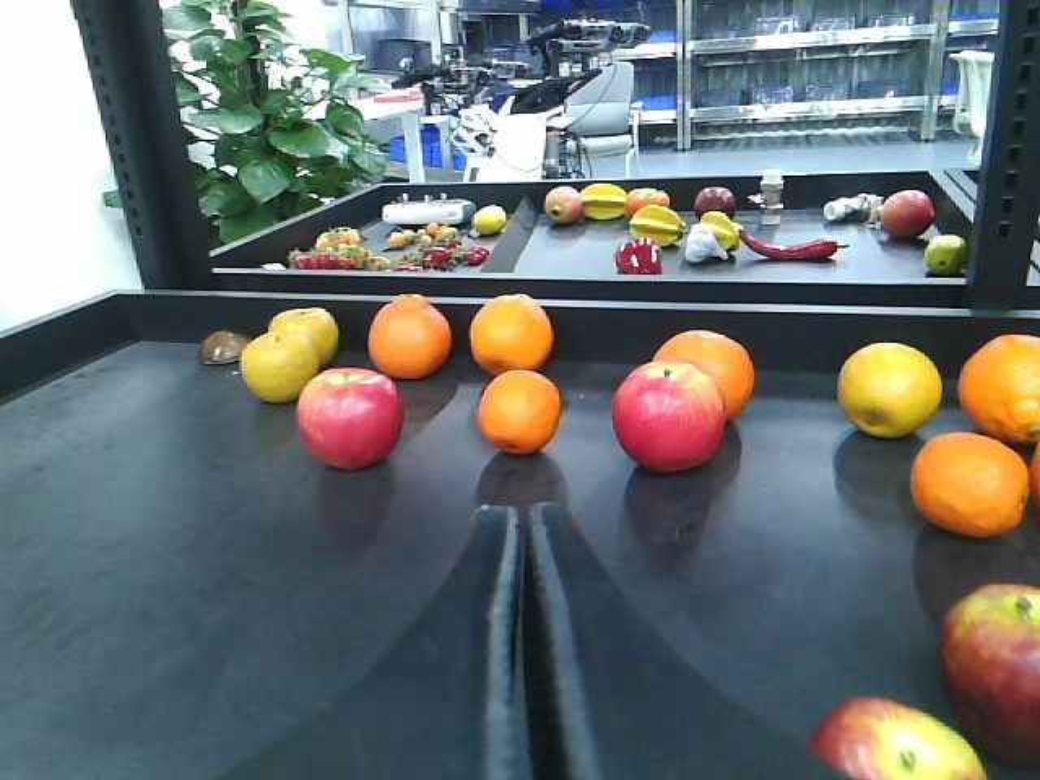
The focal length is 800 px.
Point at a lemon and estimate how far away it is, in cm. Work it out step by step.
Location: (280, 361)
Endpoints: (241, 367), (317, 367)
Apparent size = 317 - 241 = 76 px
Real size ≈ 7.9 cm
Distance = focal length × real size / apparent size = 800 × 7.9 / 76 = 83.2 cm
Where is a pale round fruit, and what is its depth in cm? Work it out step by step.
Location: (889, 382)
Endpoints: (854, 423), (924, 353)
Apparent size = √((924 - 854)² + (423 - 353)²) = 99 px
Real size ≈ 8.3 cm
Distance = focal length × real size / apparent size = 800 × 8.3 / 99 = 67.1 cm
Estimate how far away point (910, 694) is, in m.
0.414
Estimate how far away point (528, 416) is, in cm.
70.5
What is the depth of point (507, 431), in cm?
70.7
